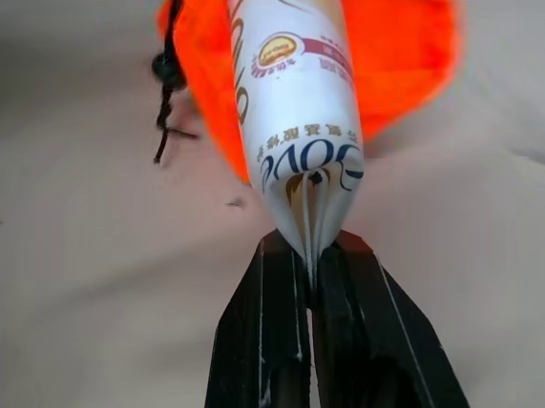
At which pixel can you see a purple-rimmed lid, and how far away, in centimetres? Purple-rimmed lid not found
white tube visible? Yes
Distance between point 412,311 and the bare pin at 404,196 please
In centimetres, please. Not in view
